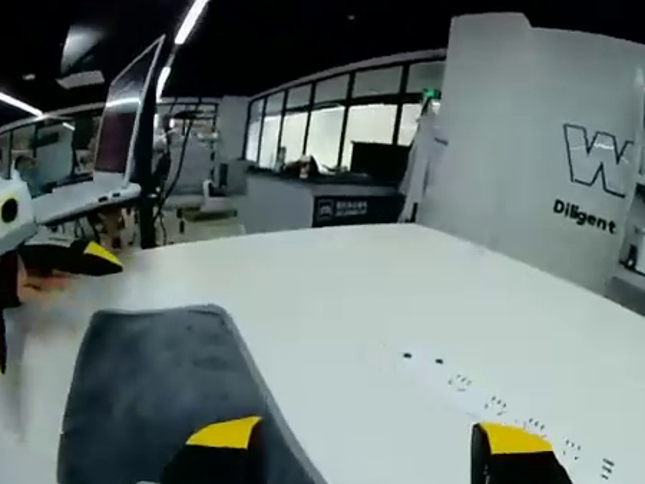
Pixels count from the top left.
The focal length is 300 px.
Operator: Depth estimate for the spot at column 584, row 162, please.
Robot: 1.58 m
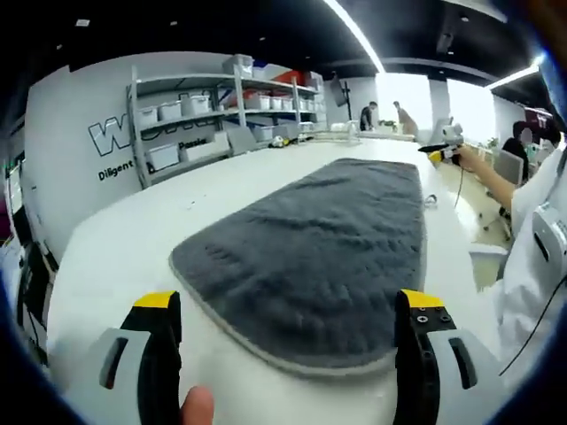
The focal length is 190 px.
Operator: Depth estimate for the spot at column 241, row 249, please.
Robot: 0.25 m
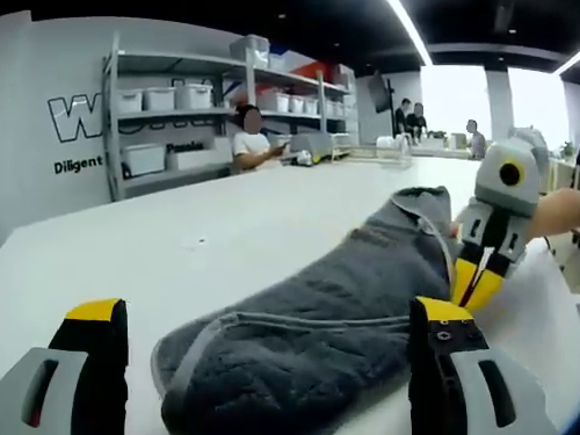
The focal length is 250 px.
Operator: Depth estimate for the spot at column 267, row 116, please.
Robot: 3.35 m
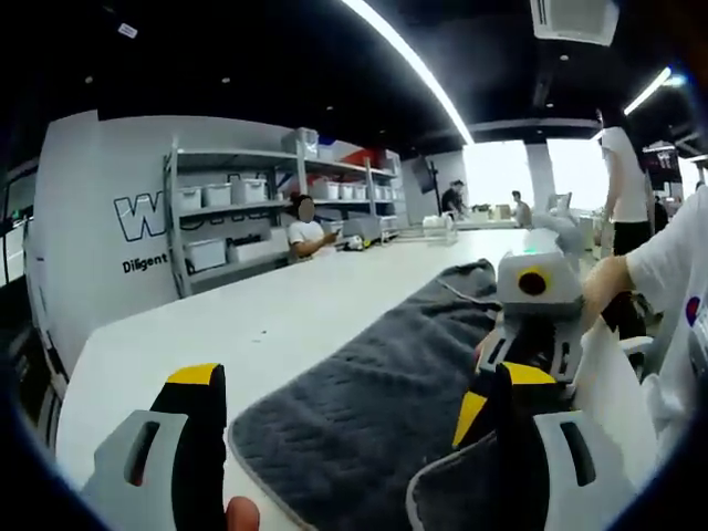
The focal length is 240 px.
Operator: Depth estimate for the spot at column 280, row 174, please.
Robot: 3.01 m
